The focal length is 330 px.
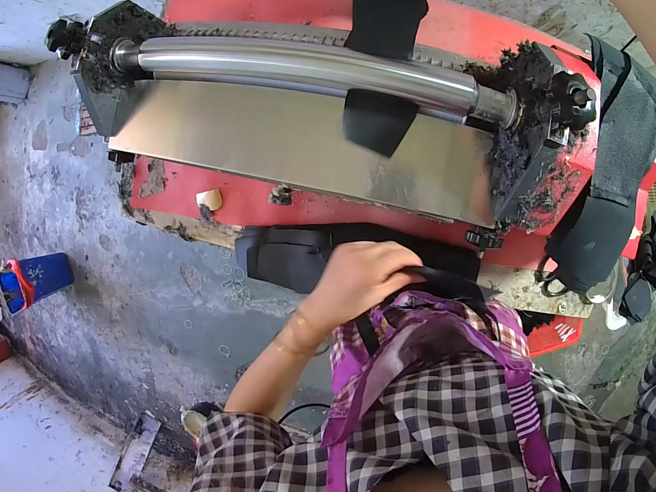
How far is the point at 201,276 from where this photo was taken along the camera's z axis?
54.65 inches

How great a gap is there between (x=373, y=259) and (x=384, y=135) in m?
0.125

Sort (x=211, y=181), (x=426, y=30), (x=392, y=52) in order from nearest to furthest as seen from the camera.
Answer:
(x=392, y=52) < (x=426, y=30) < (x=211, y=181)

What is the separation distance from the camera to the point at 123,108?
1.194ft

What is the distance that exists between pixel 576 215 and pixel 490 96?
0.155 m

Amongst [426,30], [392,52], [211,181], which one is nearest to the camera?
[392,52]

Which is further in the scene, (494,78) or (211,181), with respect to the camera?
(211,181)

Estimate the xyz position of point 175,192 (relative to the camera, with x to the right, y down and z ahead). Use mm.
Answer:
(-288, -95, 568)

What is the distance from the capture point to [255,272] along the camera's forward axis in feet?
1.820

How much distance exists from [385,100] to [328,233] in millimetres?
244

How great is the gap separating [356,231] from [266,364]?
0.816ft

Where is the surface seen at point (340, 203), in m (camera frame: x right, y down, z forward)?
(0.020, -0.069, 0.528)

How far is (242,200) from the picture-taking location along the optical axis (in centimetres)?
55.0

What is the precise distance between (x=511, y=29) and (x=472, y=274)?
0.441 m

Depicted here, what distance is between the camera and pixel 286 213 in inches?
21.62

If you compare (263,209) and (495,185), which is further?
(263,209)

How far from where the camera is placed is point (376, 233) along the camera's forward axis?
508 mm

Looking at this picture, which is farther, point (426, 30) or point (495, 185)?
point (426, 30)

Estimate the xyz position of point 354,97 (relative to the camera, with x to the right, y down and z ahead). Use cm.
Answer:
(2.7, -15.1, 31.3)

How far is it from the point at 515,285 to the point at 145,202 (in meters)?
0.713

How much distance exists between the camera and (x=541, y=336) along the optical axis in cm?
114.3

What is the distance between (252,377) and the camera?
0.353 m

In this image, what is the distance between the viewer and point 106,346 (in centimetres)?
154.8
